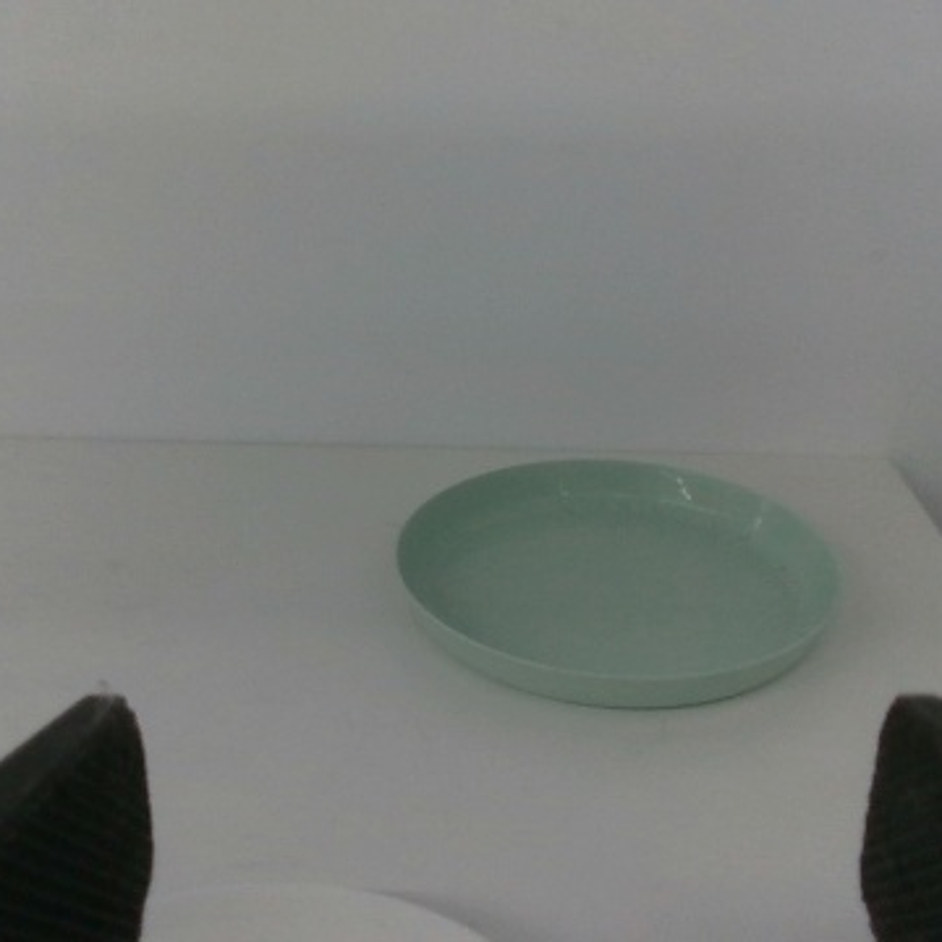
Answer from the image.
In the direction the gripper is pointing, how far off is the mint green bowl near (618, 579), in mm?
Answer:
364mm
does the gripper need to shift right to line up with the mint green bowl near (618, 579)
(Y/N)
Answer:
Y
